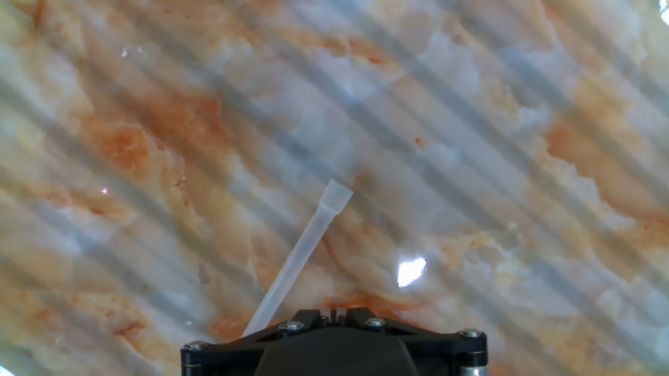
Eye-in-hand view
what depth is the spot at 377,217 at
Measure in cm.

28.1

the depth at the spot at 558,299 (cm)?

29.0

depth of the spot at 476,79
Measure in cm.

27.4

